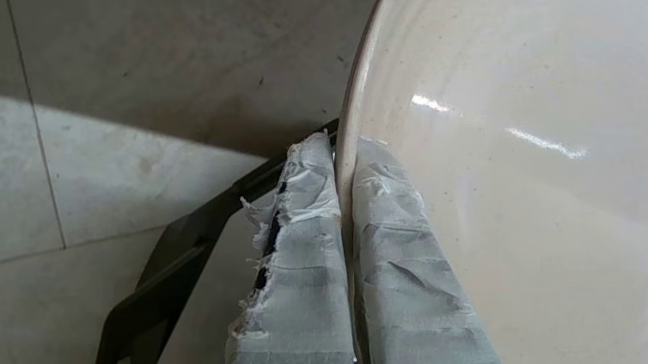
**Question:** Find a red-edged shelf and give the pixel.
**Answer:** can't see any red-edged shelf

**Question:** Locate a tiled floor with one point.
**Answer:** x=2, y=132

